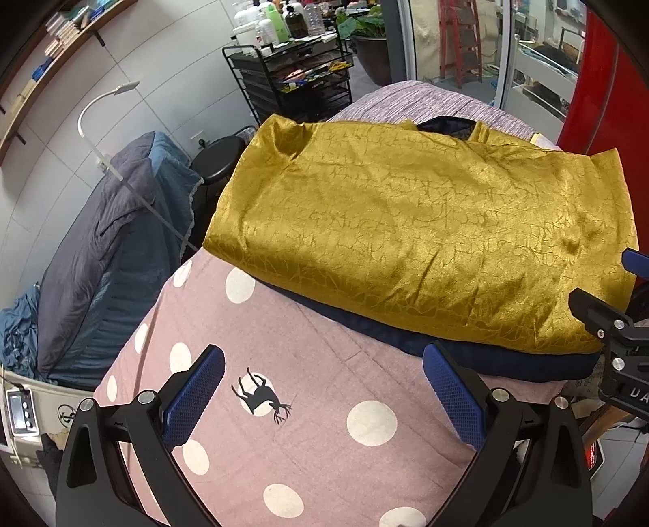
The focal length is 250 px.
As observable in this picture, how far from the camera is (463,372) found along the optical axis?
74 mm

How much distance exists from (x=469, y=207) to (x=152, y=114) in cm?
138.1

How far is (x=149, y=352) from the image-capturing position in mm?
422

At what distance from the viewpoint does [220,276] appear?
43.5cm

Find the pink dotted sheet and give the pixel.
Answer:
[325,446]

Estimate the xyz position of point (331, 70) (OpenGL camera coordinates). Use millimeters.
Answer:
(29, 698, -655)

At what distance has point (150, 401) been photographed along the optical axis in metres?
0.060

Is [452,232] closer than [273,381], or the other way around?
[452,232]

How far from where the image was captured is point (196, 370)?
84 millimetres

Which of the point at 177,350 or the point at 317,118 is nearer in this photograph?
the point at 177,350

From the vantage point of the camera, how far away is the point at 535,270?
0.478ft

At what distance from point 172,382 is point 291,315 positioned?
28.8 centimetres

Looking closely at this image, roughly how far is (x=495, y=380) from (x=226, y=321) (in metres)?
0.412

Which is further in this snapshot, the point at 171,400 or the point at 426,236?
the point at 426,236

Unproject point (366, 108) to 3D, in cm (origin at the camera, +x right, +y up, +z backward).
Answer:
(5.7, 21.0, -26.7)

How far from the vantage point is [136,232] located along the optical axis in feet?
2.340

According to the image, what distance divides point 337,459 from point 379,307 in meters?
0.225

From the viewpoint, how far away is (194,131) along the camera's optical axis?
104.5 cm
